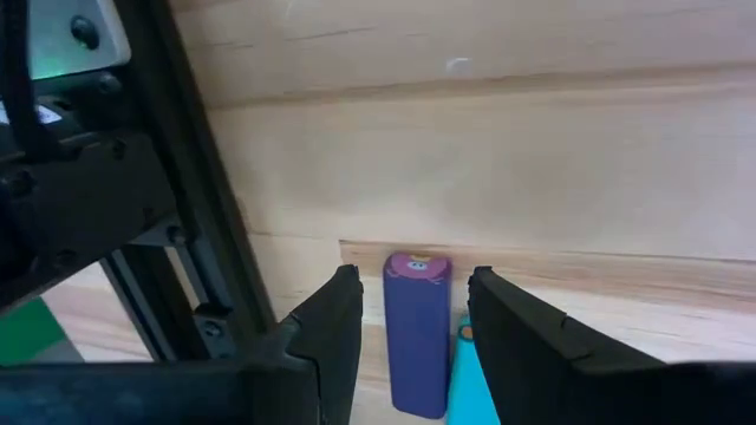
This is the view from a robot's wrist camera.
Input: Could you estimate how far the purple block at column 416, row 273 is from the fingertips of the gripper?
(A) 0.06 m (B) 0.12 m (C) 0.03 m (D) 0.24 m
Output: C
